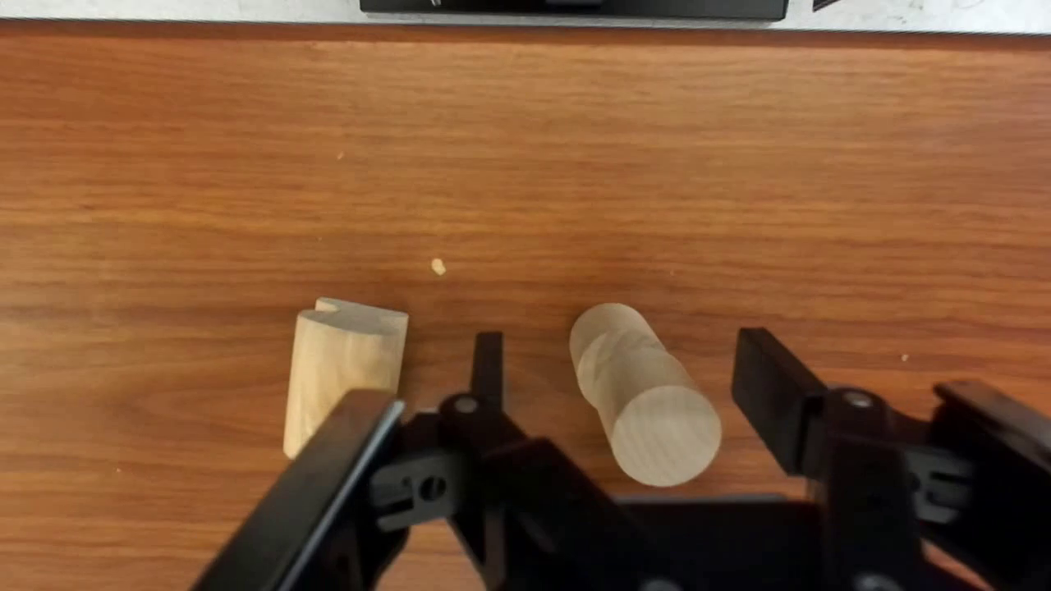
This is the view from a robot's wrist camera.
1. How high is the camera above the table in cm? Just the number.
21.1
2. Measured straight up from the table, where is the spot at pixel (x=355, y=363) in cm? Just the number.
3.0
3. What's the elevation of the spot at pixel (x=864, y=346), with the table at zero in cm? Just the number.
0.0
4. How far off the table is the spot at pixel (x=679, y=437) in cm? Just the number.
7.6
